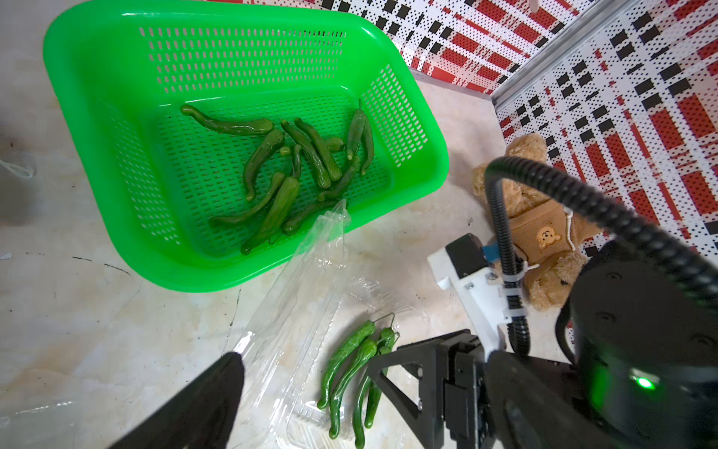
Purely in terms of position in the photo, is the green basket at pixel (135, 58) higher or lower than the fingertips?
higher

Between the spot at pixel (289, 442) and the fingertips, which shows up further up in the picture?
the fingertips

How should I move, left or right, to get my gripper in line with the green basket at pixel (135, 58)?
left

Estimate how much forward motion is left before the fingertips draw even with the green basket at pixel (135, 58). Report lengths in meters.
0.236

